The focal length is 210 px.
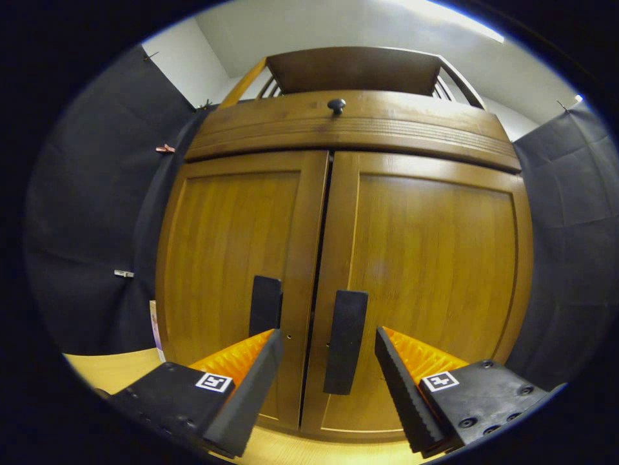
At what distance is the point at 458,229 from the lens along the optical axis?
18.2 centimetres

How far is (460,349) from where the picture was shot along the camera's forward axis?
0.499 ft

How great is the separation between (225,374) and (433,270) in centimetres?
20.6

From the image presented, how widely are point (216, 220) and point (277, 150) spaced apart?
0.14m

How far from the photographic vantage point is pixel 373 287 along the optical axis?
0.20 m

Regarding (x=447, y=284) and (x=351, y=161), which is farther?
(x=351, y=161)

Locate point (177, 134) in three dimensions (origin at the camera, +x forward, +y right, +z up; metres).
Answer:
(0.902, -0.785, 0.644)

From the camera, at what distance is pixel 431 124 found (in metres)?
0.21

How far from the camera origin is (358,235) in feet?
0.69

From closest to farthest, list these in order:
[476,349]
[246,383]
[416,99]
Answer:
[246,383] < [476,349] < [416,99]

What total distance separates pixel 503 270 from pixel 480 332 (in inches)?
3.37

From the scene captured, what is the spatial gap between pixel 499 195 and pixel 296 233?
25.8 cm

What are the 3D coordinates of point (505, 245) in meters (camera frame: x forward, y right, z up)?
(0.160, 0.225, -0.016)

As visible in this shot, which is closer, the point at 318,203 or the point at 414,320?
the point at 414,320

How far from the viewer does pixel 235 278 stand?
24.4cm

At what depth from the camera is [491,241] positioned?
16.7 cm

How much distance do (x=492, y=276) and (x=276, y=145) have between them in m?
0.33

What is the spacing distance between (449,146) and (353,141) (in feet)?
0.41

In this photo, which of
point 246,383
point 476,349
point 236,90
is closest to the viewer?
point 246,383

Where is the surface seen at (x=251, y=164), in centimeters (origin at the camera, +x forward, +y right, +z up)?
(26.6, -8.2, 10.7)

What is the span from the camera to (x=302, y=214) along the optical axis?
231mm

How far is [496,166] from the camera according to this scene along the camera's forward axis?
176 millimetres
